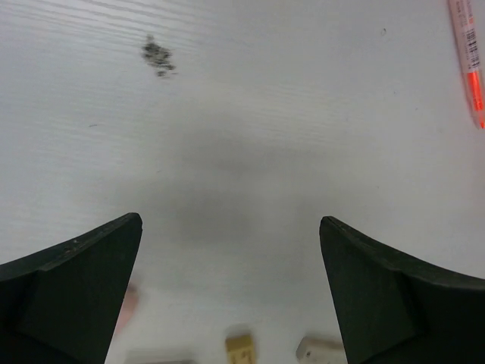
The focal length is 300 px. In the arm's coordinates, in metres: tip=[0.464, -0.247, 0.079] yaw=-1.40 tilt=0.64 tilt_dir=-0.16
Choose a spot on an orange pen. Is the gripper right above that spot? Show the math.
Orange pen: pixel (472, 58)
Where the gripper would land: (213, 191)
Gap right in the image: about 0.174 m
Gap up in the image: about 0.087 m
Image right, in the arm's axes = (cos(yaw), sin(yaw)) = (cos(-1.40), sin(-1.40)) = (0.170, -0.985)
Image up, in the arm's axes = (-sin(yaw), cos(yaw)) = (0.985, 0.170)
Move = gap right * image right + gap up * image up = 0.174 * (0.170, -0.985) + 0.087 * (0.985, 0.170) = (0.115, -0.157) m
Goal = tip + move = (0.464, -0.247) + (0.115, -0.157) = (0.579, -0.404) m
Length of the move = sqrt(0.115^2 + (-0.157)^2) = 0.195 m
Lined up (within 0.02 m)? 0.195 >= 0.02, so no
